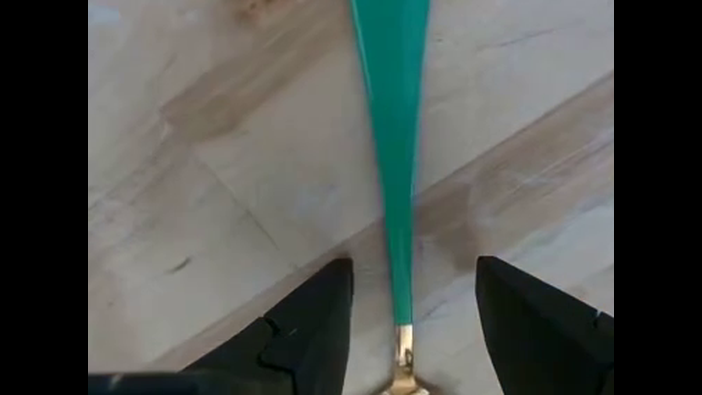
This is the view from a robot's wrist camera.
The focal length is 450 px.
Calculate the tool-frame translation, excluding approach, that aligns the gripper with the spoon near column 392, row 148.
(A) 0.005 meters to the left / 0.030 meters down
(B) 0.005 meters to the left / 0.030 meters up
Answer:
(B)
